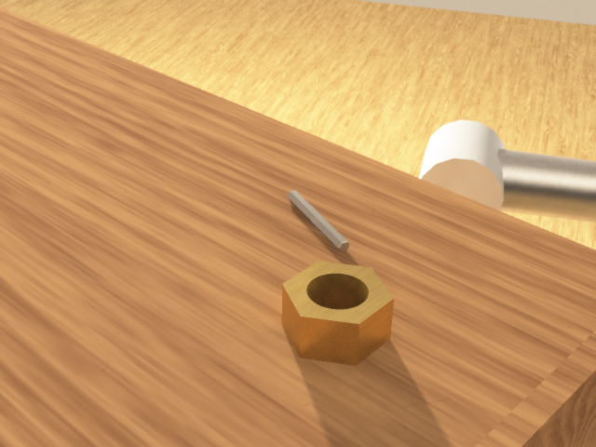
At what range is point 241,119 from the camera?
439 millimetres

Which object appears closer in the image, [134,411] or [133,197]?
[134,411]

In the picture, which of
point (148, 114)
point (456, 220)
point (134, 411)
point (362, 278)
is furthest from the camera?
point (148, 114)

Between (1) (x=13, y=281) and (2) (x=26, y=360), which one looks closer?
(2) (x=26, y=360)

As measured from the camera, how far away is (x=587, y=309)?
1.004 feet

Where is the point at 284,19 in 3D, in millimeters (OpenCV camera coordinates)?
(-73, -1099, 4674)

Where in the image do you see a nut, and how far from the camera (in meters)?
(336, 326), 0.271 meters

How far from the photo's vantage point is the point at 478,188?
76.3 centimetres

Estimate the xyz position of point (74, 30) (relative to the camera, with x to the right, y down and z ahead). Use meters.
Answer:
(-1.149, -0.992, 4.460)

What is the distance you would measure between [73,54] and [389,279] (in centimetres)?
28.3

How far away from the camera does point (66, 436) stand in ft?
0.819

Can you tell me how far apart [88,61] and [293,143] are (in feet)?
0.520

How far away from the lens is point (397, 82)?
3926 millimetres

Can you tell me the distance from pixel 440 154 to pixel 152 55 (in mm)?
3571

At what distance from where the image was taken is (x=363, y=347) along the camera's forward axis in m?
0.277

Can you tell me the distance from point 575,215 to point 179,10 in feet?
13.847

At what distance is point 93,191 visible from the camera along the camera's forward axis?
14.68 inches

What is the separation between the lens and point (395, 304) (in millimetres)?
307
